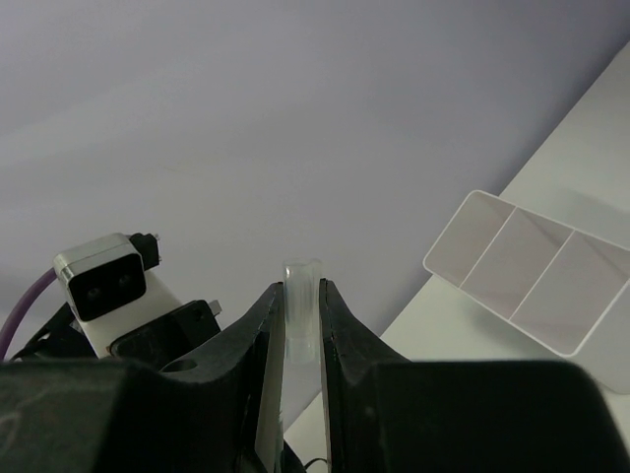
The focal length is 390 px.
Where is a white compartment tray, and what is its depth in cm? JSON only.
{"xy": [552, 280], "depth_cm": 31.7}
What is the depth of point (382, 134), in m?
0.567
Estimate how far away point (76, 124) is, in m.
0.515
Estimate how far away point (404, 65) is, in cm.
53.7
